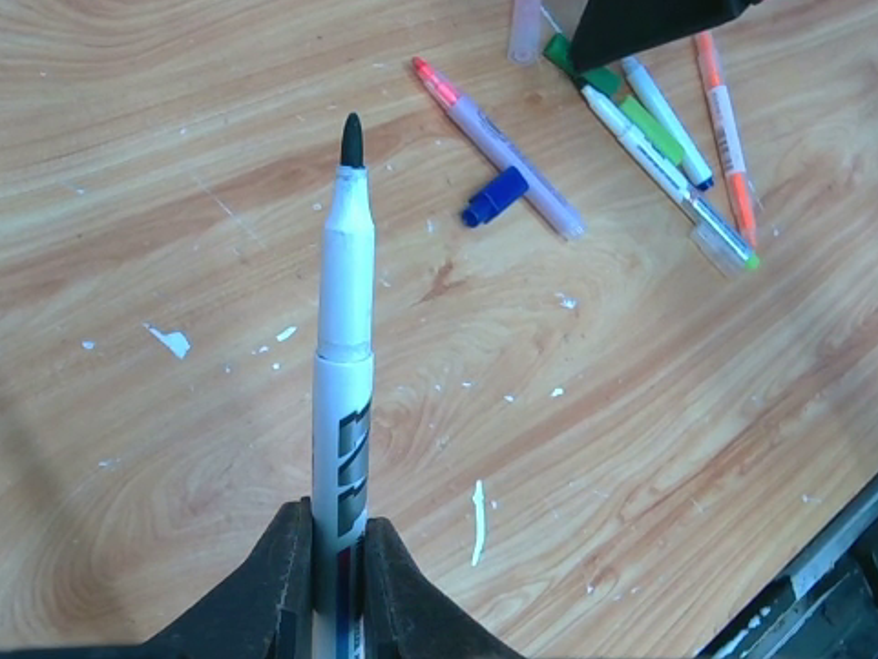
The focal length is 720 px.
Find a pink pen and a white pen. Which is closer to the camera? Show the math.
Pink pen: at (460, 108), depth ≈ 30.3 cm
White pen: at (342, 384), depth ≈ 11.5 cm
Compare the depths: 11.5 < 30.3
Answer: white pen
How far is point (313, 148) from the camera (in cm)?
28.1
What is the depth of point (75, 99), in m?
0.246
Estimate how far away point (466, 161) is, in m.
0.311
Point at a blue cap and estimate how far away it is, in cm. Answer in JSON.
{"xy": [504, 190], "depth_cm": 30.2}
